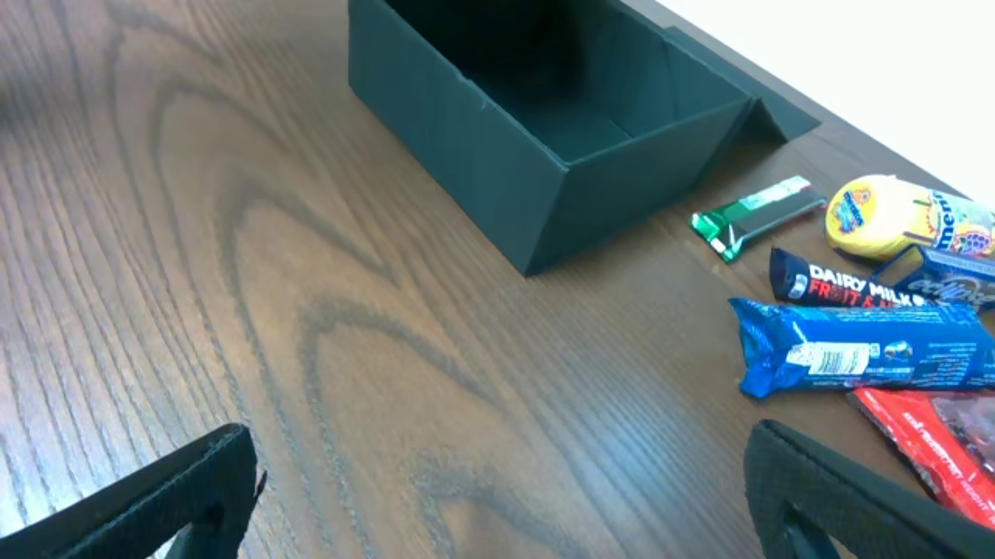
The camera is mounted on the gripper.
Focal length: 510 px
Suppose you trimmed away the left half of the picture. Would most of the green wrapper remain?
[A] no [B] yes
[B]
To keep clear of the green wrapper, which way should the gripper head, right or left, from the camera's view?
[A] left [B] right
[A]
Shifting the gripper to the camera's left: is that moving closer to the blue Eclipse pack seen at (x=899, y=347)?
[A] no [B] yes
[A]
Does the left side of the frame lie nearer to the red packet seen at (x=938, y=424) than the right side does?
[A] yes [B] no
[B]
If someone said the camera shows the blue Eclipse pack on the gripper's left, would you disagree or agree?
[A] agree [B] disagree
[B]
